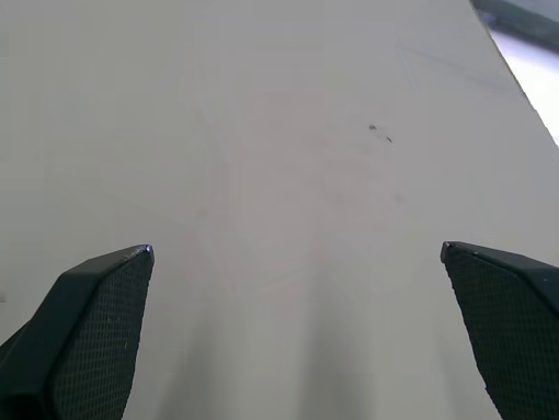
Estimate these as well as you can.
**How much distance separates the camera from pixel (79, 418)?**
2.4 inches

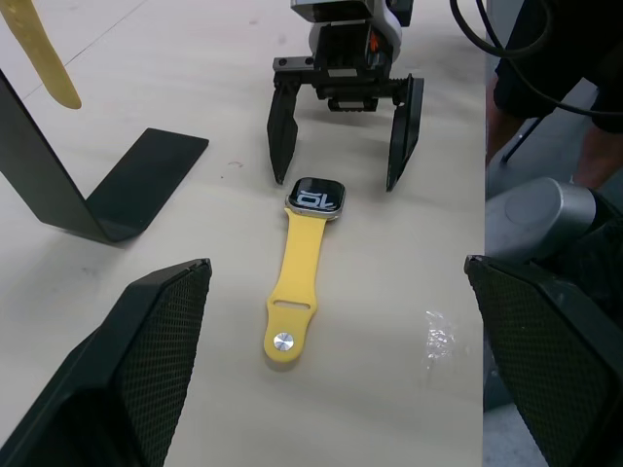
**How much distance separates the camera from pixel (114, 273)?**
9.3 inches

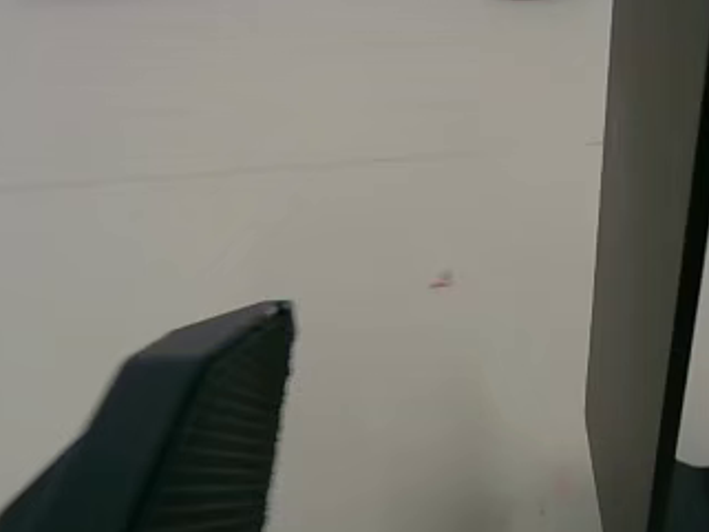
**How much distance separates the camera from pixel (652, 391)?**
3.3 inches

